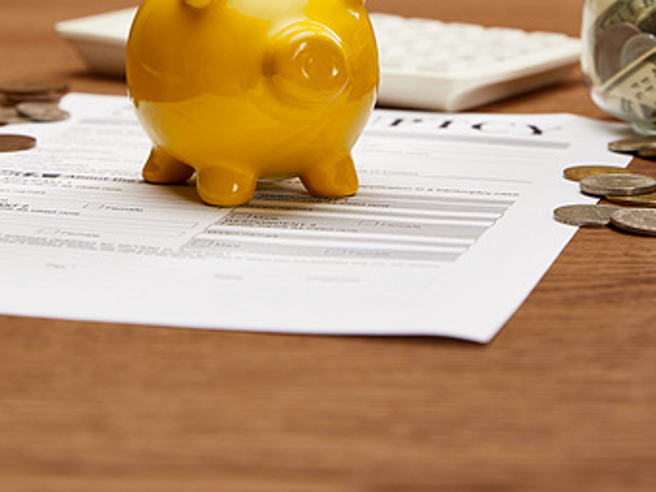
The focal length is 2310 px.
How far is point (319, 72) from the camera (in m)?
0.64
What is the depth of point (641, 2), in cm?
74.1
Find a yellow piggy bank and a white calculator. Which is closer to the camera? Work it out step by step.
Yellow piggy bank: pixel (255, 70), depth ≈ 64.6 cm
White calculator: pixel (404, 58), depth ≈ 83.8 cm
Comparison: 64.6 < 83.8
Closer: yellow piggy bank
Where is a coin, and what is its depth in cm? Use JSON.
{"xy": [653, 222], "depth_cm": 63.6}
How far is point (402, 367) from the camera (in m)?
0.53
